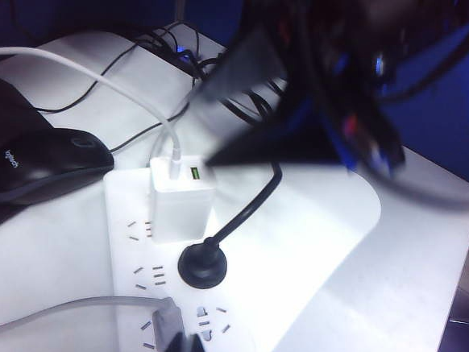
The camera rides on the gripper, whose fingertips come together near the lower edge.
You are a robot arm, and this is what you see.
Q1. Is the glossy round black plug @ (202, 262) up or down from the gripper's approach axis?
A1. down

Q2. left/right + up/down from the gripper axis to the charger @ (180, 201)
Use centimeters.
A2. left: 2.2, then down: 5.0

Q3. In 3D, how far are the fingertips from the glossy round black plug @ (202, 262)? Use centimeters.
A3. 17.7

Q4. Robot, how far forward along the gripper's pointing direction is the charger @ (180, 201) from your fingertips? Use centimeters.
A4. 15.8

